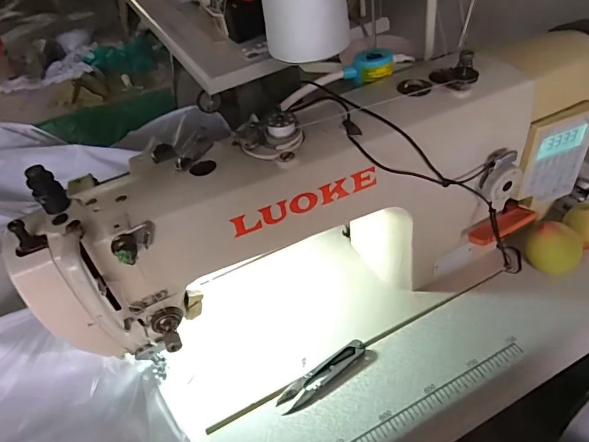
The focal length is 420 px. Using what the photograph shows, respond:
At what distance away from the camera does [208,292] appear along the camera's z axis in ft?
1.735

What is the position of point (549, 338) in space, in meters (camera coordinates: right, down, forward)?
(0.261, 0.120, 0.427)

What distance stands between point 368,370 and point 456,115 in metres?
0.256

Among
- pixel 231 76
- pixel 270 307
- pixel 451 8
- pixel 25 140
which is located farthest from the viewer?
pixel 25 140

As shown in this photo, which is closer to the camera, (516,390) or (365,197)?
(365,197)

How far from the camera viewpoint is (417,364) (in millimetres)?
423

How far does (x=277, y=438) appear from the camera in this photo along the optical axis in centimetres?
38.9

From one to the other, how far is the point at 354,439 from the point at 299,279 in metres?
0.212

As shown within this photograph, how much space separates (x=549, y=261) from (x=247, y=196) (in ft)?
1.142

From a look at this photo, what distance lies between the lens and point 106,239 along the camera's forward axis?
0.296 m

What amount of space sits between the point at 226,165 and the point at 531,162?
30.7 cm

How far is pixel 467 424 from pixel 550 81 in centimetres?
35.9

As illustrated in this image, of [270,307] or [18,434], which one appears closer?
[18,434]

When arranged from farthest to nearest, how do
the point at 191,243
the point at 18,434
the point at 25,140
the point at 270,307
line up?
the point at 25,140
the point at 270,307
the point at 18,434
the point at 191,243

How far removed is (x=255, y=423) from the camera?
40.2 cm

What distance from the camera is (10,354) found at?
17.65 inches

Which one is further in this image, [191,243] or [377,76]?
[377,76]

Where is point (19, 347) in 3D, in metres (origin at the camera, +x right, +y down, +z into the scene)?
(-0.291, 0.134, 0.452)

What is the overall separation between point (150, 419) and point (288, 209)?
24.4 cm

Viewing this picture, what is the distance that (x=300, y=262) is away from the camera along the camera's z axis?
1.819ft

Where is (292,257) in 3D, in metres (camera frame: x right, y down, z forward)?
(-0.003, 0.048, 0.557)

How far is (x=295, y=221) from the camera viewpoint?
1.131 ft

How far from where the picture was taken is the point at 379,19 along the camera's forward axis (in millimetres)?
1173
